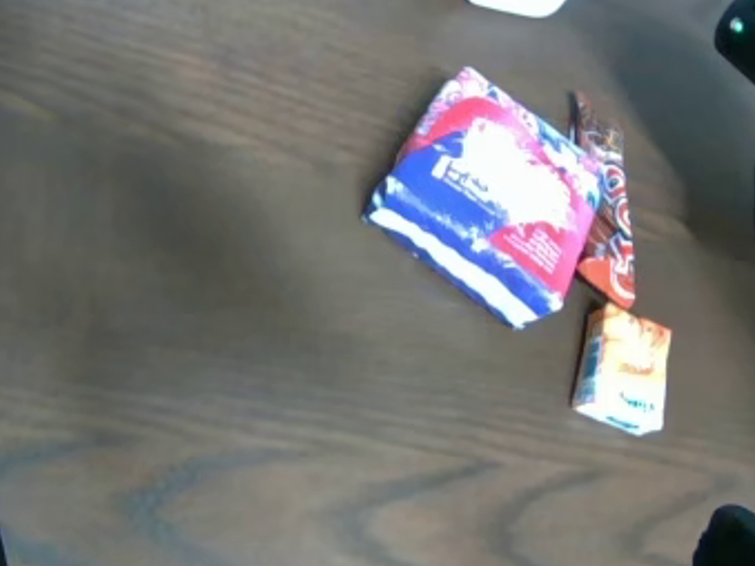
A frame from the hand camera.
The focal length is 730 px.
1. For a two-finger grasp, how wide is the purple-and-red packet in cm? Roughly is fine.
14
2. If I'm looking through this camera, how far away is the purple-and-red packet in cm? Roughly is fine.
46
